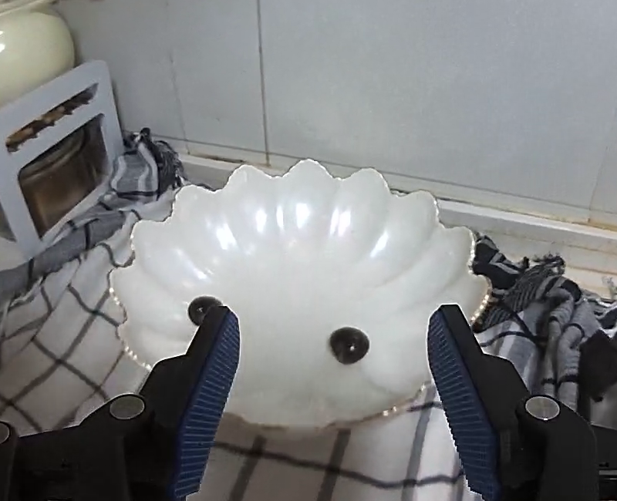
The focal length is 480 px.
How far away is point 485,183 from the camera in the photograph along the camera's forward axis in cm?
43.2

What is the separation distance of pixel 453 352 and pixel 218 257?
352 millimetres

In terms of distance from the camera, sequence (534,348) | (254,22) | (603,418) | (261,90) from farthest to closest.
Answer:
(261,90) → (254,22) → (534,348) → (603,418)

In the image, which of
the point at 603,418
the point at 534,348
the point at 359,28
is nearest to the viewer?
the point at 603,418

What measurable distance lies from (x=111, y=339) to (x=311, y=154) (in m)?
0.268

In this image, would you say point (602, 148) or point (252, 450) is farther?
point (602, 148)

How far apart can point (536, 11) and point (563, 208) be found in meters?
0.194

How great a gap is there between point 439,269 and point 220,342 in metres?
0.313

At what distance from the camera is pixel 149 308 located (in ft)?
1.173

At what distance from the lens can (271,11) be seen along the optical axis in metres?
0.397

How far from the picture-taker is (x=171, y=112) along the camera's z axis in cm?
51.2

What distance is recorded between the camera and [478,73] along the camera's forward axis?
0.368 m

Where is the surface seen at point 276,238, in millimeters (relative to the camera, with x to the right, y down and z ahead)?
(-30, -11, 452)

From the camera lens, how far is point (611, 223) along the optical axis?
1.330 ft

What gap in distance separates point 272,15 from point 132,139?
21.6cm

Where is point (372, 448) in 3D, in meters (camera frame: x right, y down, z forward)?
(0.042, 0.137, 0.305)

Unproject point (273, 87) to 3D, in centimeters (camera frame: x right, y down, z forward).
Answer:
(-3.6, -16.0, 44.9)

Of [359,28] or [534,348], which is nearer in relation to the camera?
[534,348]

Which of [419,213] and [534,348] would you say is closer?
[534,348]

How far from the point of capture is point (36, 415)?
1.035 feet

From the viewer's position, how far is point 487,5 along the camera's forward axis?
12.94 inches

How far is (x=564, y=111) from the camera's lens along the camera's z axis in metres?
0.359

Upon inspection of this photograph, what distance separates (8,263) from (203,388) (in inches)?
19.02
